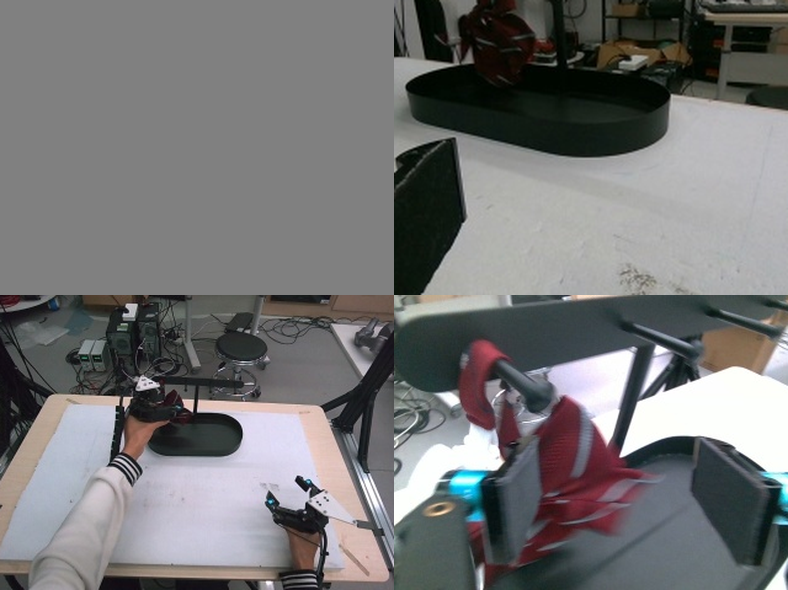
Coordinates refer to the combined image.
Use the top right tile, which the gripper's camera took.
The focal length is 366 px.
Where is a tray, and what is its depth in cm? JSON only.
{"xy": [572, 128], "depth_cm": 28.7}
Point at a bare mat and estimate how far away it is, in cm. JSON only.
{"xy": [589, 222], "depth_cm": 21.8}
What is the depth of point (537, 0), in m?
2.886
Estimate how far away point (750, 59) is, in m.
1.741
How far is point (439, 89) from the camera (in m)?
0.455
